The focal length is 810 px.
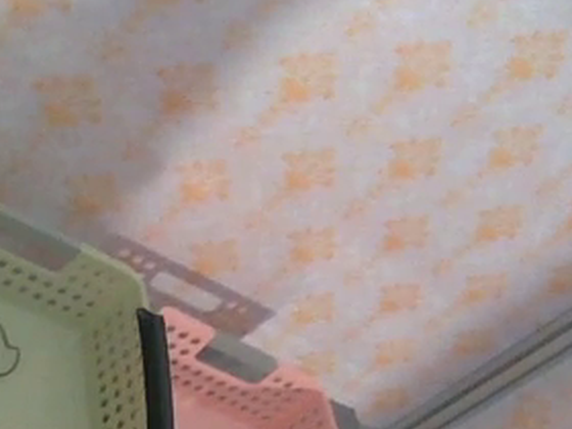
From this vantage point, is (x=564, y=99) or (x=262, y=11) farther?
(x=564, y=99)

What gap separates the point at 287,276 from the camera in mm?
810

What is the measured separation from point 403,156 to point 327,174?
0.068 metres

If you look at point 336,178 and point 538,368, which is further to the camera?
point 538,368

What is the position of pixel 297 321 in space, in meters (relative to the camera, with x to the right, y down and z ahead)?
(0.011, 0.115, 0.862)

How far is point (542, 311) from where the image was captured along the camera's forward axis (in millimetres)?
957

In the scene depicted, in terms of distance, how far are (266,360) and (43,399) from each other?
0.721 ft

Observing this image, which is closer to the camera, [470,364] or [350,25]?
[350,25]

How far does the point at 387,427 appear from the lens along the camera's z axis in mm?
1049

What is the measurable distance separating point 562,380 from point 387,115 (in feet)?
1.423

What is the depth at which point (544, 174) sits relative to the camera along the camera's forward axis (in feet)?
2.639

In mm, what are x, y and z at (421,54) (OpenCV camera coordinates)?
(103, -123, 677)

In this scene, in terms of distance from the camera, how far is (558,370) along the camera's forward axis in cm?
96.6

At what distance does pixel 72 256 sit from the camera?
0.630 metres

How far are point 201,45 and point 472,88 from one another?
0.236 m

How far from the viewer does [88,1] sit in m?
0.569

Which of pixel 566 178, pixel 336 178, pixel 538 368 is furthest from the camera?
pixel 538 368

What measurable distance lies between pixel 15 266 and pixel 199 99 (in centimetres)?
19.7

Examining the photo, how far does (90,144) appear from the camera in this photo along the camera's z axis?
25.39 inches

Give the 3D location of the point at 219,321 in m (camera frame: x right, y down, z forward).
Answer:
(-0.069, 0.111, 0.830)

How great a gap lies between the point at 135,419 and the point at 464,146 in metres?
0.378

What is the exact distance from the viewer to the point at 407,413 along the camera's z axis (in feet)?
3.408

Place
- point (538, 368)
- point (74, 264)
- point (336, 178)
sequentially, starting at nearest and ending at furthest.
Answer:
1. point (74, 264)
2. point (336, 178)
3. point (538, 368)
